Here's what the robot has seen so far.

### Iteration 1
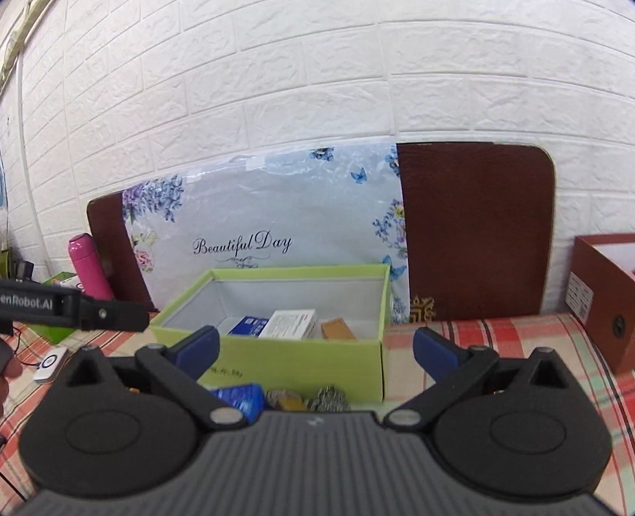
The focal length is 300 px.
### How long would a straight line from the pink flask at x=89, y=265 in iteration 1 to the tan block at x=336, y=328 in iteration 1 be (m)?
0.528

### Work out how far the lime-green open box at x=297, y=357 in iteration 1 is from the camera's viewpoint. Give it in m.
0.285


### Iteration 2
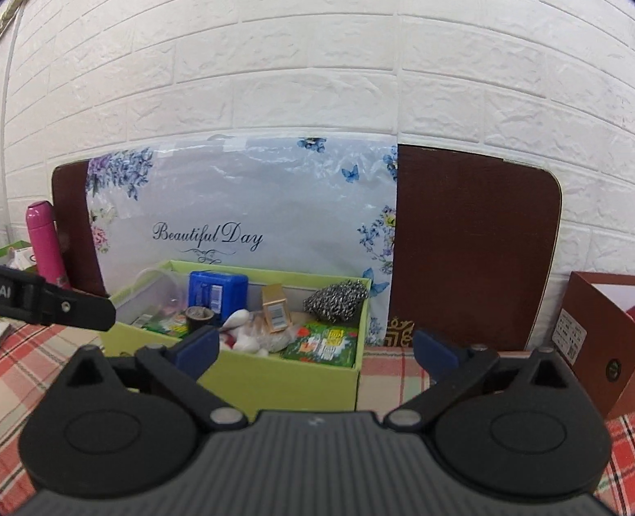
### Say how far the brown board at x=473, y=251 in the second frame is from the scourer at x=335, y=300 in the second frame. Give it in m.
0.171

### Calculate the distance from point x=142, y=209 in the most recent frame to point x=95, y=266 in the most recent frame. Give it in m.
0.194

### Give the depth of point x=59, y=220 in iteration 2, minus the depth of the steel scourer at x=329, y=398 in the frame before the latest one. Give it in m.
0.188

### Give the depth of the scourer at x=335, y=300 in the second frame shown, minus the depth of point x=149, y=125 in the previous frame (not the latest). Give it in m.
-0.130

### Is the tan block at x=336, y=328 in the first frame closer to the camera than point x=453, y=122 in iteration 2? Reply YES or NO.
NO

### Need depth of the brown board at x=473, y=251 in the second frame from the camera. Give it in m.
0.321

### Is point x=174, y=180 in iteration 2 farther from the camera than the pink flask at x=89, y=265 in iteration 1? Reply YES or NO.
NO

